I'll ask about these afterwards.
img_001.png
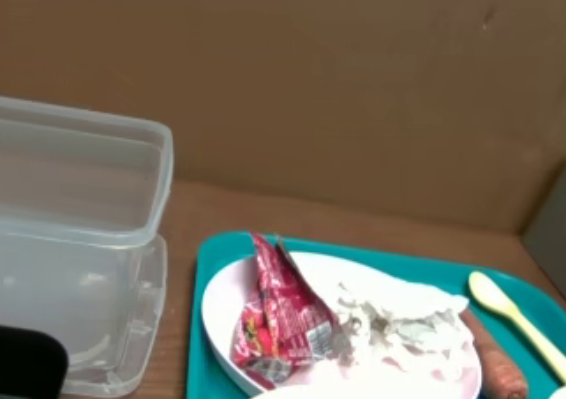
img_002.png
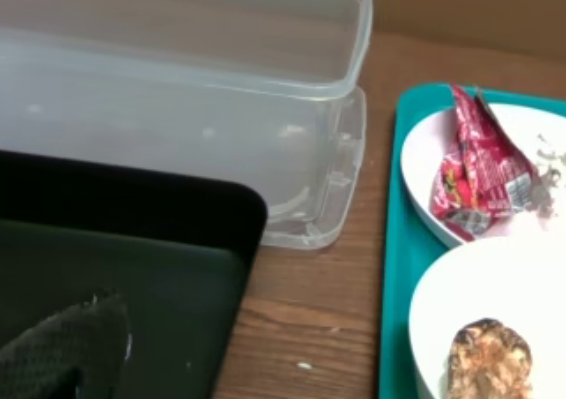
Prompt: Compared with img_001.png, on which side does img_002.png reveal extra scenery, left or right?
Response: Left

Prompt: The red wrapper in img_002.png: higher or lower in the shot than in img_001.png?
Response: Higher

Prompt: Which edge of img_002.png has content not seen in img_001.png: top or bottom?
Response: Bottom

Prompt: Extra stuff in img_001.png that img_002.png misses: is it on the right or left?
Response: Right

